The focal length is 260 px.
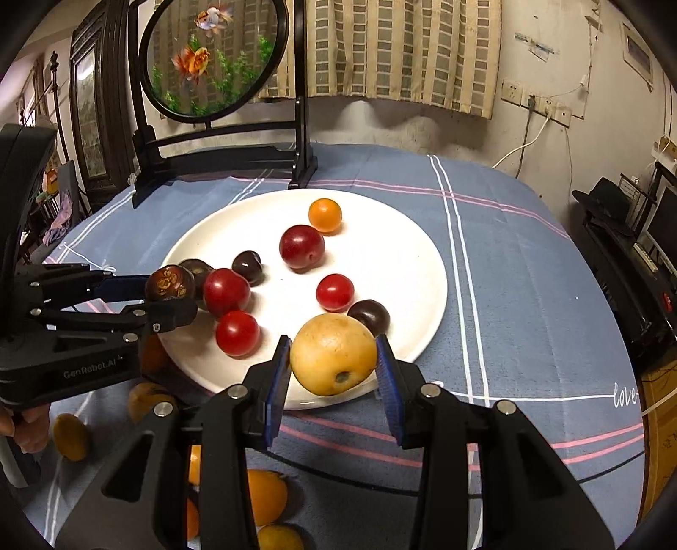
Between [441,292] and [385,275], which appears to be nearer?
[441,292]

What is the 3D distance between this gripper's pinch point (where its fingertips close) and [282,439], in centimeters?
7.2

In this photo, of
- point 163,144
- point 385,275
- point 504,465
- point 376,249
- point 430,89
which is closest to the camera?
point 504,465

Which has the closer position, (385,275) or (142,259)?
(385,275)

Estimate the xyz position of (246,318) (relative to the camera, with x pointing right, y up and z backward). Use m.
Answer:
(-0.061, -0.029, -0.170)

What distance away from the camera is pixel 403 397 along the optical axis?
7.6 cm

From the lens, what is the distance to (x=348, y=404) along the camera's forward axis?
154 millimetres

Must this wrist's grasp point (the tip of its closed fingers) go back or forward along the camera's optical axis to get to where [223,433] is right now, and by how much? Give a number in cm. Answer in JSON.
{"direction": "back", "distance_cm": 7.2}

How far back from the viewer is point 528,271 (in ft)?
0.744

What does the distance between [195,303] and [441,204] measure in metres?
0.309

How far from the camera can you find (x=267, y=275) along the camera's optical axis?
0.786 ft

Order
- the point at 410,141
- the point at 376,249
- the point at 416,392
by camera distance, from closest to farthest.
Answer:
the point at 416,392 → the point at 376,249 → the point at 410,141

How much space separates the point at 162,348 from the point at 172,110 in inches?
16.89

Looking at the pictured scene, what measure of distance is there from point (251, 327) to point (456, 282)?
0.595ft

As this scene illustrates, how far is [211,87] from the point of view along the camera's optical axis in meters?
0.307

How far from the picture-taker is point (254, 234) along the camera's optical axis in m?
0.282

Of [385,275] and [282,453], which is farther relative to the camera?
[385,275]

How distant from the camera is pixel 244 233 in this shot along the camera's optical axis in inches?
11.05

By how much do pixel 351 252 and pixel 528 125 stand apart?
99.9 cm

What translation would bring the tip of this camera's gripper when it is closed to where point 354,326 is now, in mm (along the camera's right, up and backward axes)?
(7, 15, 20)

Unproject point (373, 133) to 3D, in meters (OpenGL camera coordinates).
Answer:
(0.150, 0.559, -0.906)

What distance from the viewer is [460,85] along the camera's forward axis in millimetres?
608

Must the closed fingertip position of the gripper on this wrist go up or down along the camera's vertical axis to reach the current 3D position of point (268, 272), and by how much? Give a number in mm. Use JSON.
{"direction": "up", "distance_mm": 40}

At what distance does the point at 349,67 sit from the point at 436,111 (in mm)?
359

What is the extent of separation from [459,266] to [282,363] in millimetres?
207

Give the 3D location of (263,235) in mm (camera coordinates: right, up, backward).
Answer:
(-80, 45, -282)

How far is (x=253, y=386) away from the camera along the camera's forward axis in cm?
8.2
